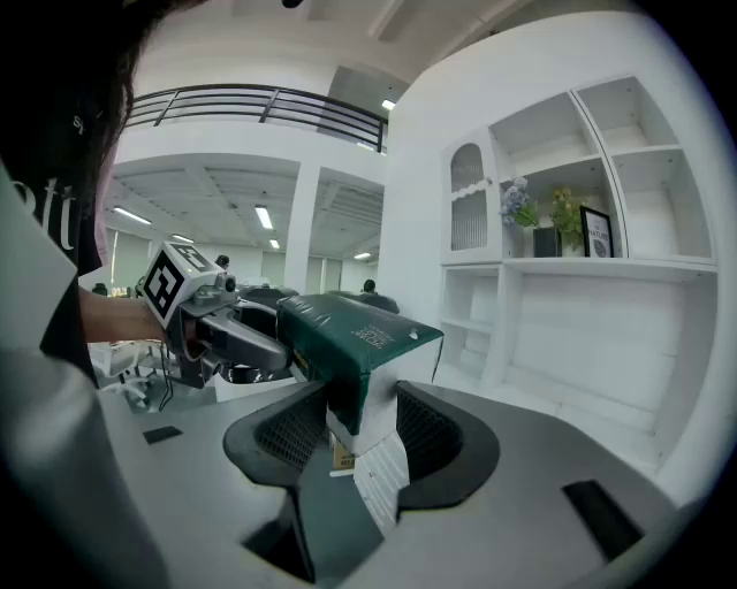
The pack at (350, 334) to point (483, 167), how far in meters?
Answer: 0.882
What distance separates point (226, 351) from point (229, 331) in meters?
Answer: 0.021
Is point (226, 351) nearer to the point the photo was taken from than the pack at (350, 334)?
Answer: No
Determine whether point (515, 369) or point (229, 331) is closer to the camera.
Answer: point (229, 331)
i need the depth for point (237, 197)
Use meters.
Answer: 2.599
Which of point (483, 167) and point (415, 159) is at the front, depth-wise?
Answer: point (483, 167)
What is the depth value of point (333, 364) in meters?
Answer: 0.107
